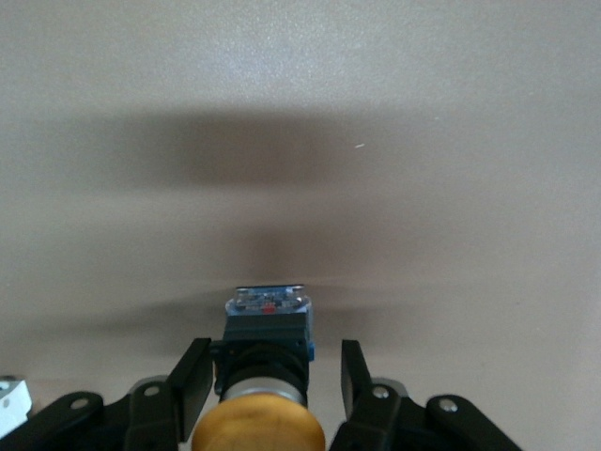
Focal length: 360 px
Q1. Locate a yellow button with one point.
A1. [260, 427]

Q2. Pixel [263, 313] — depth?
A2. 150 millimeters

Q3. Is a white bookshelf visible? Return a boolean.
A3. false

